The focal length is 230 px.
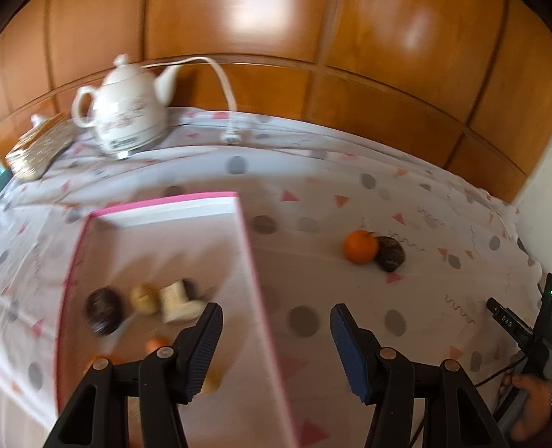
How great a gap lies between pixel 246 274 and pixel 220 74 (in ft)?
1.091

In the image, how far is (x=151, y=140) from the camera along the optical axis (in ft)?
1.218

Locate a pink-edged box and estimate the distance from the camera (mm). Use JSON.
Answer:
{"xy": [251, 285], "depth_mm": 186}

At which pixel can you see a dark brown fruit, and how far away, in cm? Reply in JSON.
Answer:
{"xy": [390, 253], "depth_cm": 24.6}

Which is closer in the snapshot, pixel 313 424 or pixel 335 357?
pixel 313 424

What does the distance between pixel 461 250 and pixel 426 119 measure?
302 millimetres

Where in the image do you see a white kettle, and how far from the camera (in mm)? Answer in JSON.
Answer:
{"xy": [127, 109], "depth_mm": 298}

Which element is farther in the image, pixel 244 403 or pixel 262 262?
pixel 262 262

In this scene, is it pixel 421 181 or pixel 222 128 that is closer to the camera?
pixel 421 181

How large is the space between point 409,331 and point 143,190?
1.247 feet

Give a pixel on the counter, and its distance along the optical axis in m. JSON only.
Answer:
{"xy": [315, 180], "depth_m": 0.352}

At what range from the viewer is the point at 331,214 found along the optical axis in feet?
1.006

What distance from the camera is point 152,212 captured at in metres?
0.239

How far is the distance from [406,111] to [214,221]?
0.458 meters

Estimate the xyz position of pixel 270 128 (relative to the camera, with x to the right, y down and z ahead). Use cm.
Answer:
(-1.1, -19.7, 44.5)

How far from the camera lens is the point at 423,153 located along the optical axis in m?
0.466

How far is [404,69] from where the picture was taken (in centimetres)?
33.8

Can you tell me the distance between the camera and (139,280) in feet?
0.633

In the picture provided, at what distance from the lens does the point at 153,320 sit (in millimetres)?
169

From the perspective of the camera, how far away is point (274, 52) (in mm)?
359

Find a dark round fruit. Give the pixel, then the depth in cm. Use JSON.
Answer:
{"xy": [104, 310], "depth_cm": 14.5}

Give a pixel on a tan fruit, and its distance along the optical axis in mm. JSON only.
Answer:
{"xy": [145, 298], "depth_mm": 162}

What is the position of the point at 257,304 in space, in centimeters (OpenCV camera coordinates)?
(-1.4, 6.3, 17.1)
